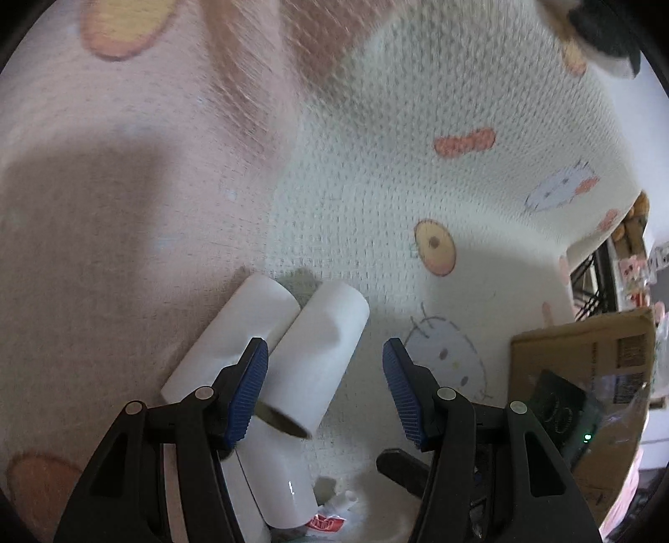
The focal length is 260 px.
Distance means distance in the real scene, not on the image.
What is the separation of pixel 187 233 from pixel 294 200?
0.103 metres

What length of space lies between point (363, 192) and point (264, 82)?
146 mm

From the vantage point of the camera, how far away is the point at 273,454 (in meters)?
0.139

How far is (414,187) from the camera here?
0.246m

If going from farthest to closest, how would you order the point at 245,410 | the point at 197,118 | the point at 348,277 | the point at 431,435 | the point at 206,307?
the point at 348,277, the point at 206,307, the point at 197,118, the point at 245,410, the point at 431,435

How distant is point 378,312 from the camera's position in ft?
0.732

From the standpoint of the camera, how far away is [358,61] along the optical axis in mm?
116

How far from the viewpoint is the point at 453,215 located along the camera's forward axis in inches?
10.59

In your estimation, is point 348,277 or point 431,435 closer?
point 431,435

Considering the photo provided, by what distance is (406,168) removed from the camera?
0.736ft

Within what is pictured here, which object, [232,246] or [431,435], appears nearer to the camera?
[431,435]

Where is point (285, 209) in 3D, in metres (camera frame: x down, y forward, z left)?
(-0.058, 0.207, 0.036)

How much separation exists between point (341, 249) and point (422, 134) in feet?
0.408

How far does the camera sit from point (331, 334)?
0.509 ft

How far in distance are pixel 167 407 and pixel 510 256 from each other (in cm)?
38.4

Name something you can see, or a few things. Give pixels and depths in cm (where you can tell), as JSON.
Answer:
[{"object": "cardboard box", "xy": [586, 355]}, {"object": "top roll", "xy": [317, 359], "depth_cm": 14.1}]

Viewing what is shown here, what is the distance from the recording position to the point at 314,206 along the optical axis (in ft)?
0.722

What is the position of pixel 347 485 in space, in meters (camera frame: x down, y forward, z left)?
(0.190, 0.180, -0.017)
